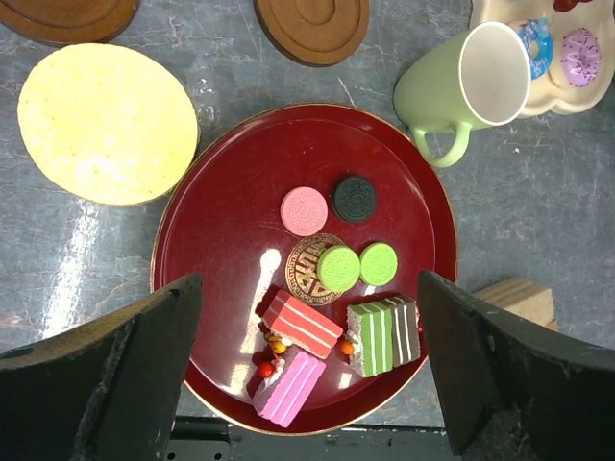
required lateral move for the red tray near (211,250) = left
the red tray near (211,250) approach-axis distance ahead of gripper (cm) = 11.4
